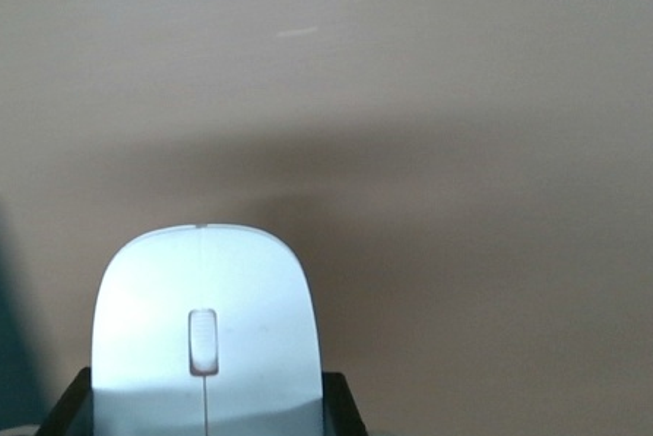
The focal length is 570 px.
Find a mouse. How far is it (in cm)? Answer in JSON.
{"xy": [205, 356], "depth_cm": 13.7}
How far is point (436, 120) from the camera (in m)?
0.27
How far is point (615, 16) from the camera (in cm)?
25.7
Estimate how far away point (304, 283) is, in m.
0.14
